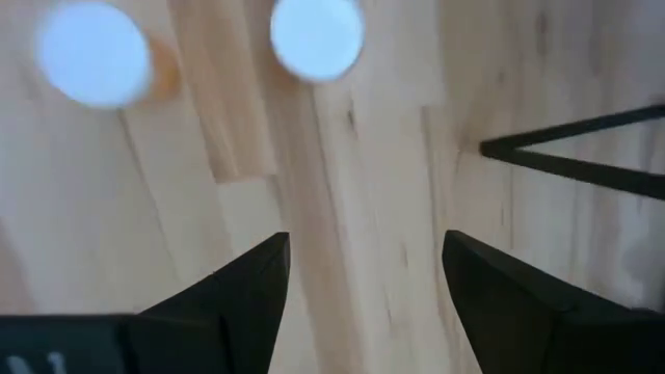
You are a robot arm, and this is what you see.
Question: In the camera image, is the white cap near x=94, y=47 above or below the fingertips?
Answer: above

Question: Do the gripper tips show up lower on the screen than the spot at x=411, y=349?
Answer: no

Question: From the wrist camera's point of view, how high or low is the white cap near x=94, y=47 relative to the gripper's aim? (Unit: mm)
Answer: up by 62

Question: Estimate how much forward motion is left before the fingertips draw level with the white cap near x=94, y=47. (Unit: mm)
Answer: 61

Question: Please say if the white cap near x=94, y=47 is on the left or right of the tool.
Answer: left

